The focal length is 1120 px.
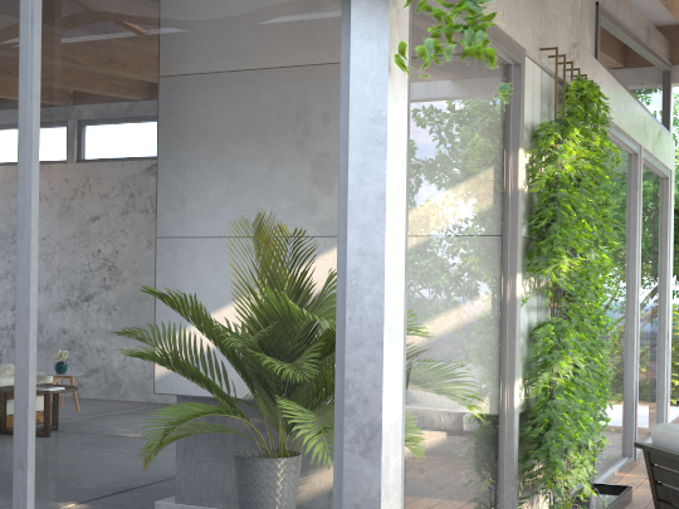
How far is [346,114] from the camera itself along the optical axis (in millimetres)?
4198

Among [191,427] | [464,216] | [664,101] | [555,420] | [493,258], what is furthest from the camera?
[664,101]

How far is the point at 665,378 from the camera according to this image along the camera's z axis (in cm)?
1122

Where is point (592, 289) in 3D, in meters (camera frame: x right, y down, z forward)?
(1.48, 0.21, 6.55)

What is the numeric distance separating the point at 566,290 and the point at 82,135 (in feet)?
9.63

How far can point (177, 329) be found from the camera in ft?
14.7

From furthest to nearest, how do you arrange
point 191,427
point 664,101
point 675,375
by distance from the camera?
1. point 675,375
2. point 664,101
3. point 191,427

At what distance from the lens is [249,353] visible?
4.34m

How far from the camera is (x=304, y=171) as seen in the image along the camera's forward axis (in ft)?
14.0

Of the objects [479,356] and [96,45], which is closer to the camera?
[96,45]

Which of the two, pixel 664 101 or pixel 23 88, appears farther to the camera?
pixel 664 101

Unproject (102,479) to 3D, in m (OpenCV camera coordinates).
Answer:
(-0.99, 0.94, 4.59)

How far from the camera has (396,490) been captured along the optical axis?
414cm

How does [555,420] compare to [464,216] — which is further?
[555,420]

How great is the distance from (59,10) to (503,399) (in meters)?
2.87

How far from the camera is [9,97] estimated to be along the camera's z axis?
15.6 ft

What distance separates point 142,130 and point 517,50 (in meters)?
2.16

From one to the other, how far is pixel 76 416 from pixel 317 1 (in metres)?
1.97

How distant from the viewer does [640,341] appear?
32.7 feet

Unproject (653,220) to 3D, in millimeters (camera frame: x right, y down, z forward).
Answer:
(2943, -315, 10571)

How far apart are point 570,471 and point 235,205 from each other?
9.04 ft

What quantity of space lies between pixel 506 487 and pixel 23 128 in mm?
3014

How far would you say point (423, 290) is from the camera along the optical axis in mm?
4575
